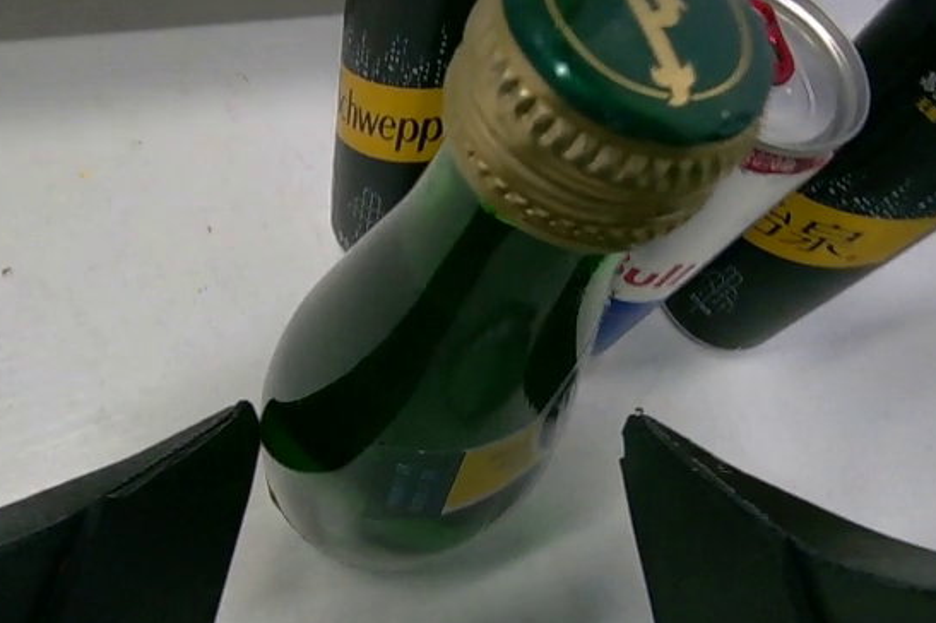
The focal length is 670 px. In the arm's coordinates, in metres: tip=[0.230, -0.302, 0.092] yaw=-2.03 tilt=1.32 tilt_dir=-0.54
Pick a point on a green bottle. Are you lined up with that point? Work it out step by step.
Green bottle: at (461, 291)
Where the gripper would land, going straight down: (379, 497)
Gap right in the picture ≈ -0.013 m (measured parallel to the ground, though from here the point appears right of the landing spot)
Gap up in the picture ≈ -0.004 m
Picture right, in the arm's axes = (cos(yaw), sin(yaw)) = (cos(-2.03), sin(-2.03)) = (-0.443, -0.896)
Picture up, in the arm's axes = (-sin(yaw), cos(yaw)) = (0.896, -0.443)
Move = gap right · picture right + gap up · picture up = -0.013 · (-0.443, -0.896) + (-0.004) · (0.896, -0.443) = (0.002, 0.013) m
Goal = tip + move = (0.230, -0.302) + (0.002, 0.013) = (0.232, -0.289) m
Length of the move = √(0.002² + 0.013²) = 0.013 m
Lined up (within 0.02 m)? 0.013 < 0.02, so yes
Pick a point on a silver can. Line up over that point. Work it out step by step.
Silver can: at (818, 103)
Where the gripper would land, going straight down: (379, 497)
Gap right in the picture ≈ 0.070 m
Gap up in the picture ≈ 0.062 m
Picture right, in the arm's axes = (cos(yaw), sin(yaw)) = (cos(-2.03), sin(-2.03)) = (-0.443, -0.896)
Picture up, in the arm's axes = (-sin(yaw), cos(yaw)) = (0.896, -0.443)
Move = gap right · picture right + gap up · picture up = 0.070 · (-0.443, -0.896) + 0.062 · (0.896, -0.443) = (0.025, -0.090) m
Goal = tip + move = (0.230, -0.302) + (0.025, -0.090) = (0.255, -0.392) m
Length of the move = √(0.025² + (-0.090)²) = 0.093 m
Lined up to begin with (within 0.02 m)? 0.093 ≥ 0.02, so no
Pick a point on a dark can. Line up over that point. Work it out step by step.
Dark can: at (933, 149)
Where the gripper would land, going straight down: (379, 497)
Gap right in the picture ≈ 0.109 m
Gap up in the picture ≈ 0.065 m
Picture right, in the arm's axes = (cos(yaw), sin(yaw)) = (cos(-2.03), sin(-2.03)) = (-0.443, -0.896)
Picture up, in the arm's axes = (-sin(yaw), cos(yaw)) = (0.896, -0.443)
Move = gap right · picture right + gap up · picture up = 0.109 · (-0.443, -0.896) + 0.065 · (0.896, -0.443) = (0.010, -0.126) m
Goal = tip + move = (0.230, -0.302) + (0.010, -0.126) = (0.240, -0.428) m
Length of the move = √(0.010² + (-0.126)²) = 0.126 m
Lined up to begin with (within 0.02 m)? 0.126 ≥ 0.02, so no
